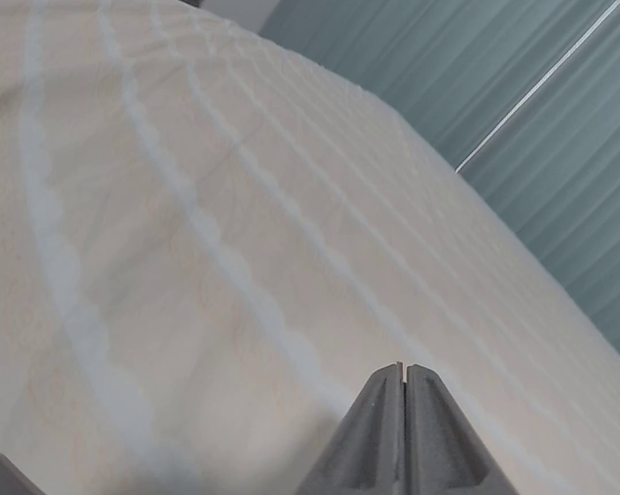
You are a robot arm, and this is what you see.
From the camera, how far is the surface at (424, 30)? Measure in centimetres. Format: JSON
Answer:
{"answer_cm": 117.5}
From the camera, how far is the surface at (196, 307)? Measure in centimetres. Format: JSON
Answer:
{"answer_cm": 13.4}
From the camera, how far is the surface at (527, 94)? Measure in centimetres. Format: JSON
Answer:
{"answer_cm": 96.1}
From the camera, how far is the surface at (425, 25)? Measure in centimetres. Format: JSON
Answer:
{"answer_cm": 116.8}
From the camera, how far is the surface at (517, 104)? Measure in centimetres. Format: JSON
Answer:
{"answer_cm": 100.1}
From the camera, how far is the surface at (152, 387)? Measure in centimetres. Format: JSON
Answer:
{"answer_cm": 10.3}
